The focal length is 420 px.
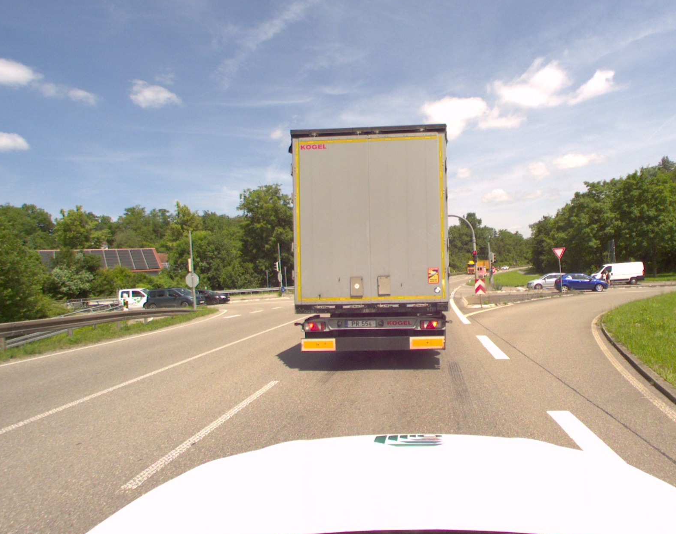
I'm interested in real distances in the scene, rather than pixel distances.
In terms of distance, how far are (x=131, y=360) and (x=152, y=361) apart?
64cm

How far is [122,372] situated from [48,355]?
3.98 metres

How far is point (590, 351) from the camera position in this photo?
7456 millimetres

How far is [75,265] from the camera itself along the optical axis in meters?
54.2

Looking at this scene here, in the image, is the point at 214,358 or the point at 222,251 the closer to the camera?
the point at 214,358

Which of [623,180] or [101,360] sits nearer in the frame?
[101,360]

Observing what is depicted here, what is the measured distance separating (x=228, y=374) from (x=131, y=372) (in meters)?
1.97

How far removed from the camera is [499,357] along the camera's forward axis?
7.32 meters

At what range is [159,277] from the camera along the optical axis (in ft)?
211

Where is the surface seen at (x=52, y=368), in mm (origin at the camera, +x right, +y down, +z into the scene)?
(-5284, 1915, 8828)

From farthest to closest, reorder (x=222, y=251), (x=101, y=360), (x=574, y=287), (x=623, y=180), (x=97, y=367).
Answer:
(x=222, y=251)
(x=623, y=180)
(x=574, y=287)
(x=101, y=360)
(x=97, y=367)

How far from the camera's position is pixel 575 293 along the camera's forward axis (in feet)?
82.5

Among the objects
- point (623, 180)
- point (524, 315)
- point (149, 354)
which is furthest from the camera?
point (623, 180)

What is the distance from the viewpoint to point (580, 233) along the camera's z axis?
46.7m

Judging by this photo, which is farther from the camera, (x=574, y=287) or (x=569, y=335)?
(x=574, y=287)

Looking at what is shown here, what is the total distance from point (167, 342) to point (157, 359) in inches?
114

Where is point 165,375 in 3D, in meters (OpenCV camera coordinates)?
(-2.80, 1.80, 7.50)

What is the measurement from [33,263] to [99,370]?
15.2 m

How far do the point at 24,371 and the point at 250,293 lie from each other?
48698 millimetres

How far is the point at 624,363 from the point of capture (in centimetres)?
629

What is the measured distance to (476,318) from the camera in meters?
14.6

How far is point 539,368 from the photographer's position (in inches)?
248

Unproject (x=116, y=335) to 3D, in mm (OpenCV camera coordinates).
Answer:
(-6404, 2019, 13583)
